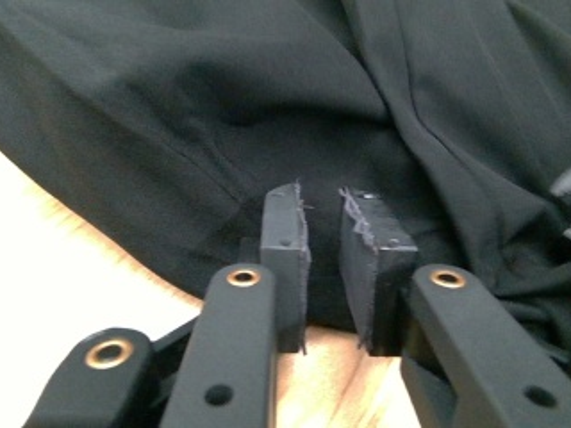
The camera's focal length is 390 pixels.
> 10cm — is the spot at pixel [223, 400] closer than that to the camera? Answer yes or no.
yes
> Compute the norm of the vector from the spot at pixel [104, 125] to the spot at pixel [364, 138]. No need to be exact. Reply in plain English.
About 8cm, straight-line.
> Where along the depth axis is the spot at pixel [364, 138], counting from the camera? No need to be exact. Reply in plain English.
Looks like 12cm.
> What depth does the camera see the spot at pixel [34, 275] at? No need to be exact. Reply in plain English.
Around 12cm.
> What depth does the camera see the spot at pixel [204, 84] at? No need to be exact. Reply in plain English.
Close to 11cm.
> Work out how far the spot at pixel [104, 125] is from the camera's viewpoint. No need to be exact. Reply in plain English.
Around 10cm.
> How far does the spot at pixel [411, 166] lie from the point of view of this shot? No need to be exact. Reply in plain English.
I'd estimate 12cm.
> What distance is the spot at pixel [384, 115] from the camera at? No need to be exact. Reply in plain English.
Approximately 12cm.
